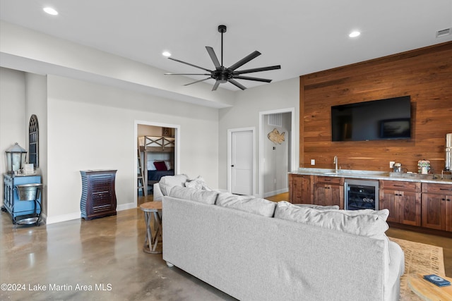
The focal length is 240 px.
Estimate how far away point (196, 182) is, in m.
3.82
